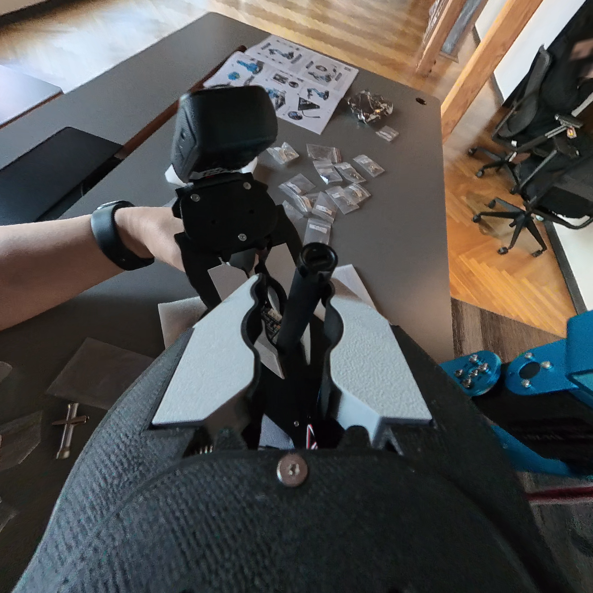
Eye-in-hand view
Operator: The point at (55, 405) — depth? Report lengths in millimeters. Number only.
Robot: 241
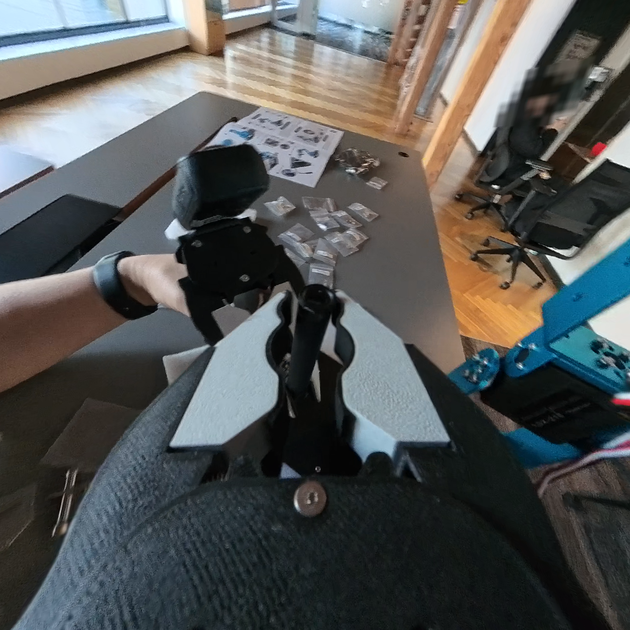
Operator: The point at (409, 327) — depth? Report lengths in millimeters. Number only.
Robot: 418
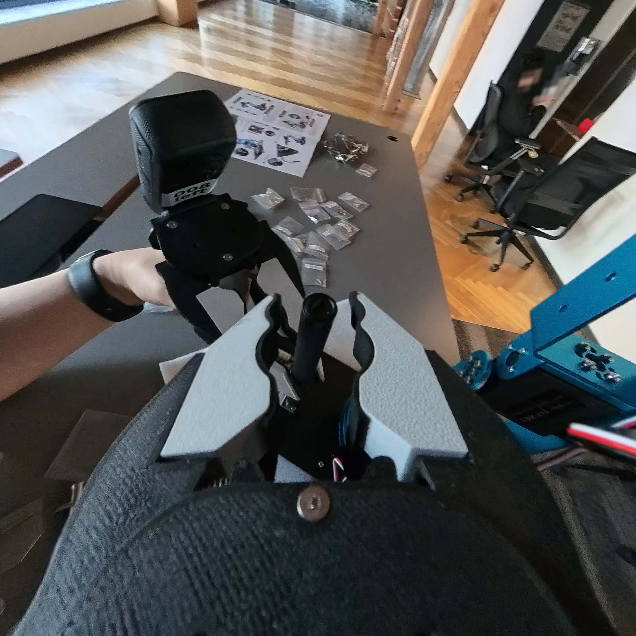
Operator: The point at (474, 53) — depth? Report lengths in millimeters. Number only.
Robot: 2001
